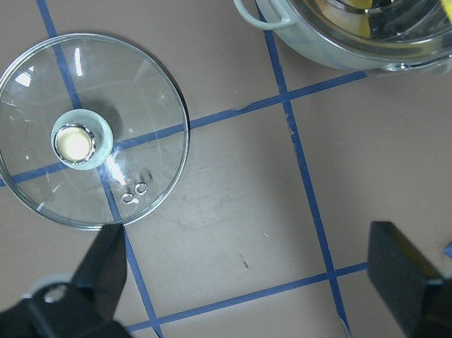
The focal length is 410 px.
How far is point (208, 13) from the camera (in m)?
0.470
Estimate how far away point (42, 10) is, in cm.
46.9
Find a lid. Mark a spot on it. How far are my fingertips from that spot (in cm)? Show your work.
Where the fingertips would meet: pixel (246, 233), depth ≈ 15.9 cm
Lid: pixel (89, 122), depth ≈ 44.4 cm
Ahead = object depth - fingertip depth = 44.4 - 15.9 = 28.5 cm
Right of the fingertips ≈ -15.1 cm
Down from the fingertips ≈ -5.2 cm
Distance = sqrt(ahead^2 + right^2 + down^2) = sqrt(28.5^2 + (-15.1)^2 + (-5.2)^2) = 32.7 cm
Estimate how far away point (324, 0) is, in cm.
42.1
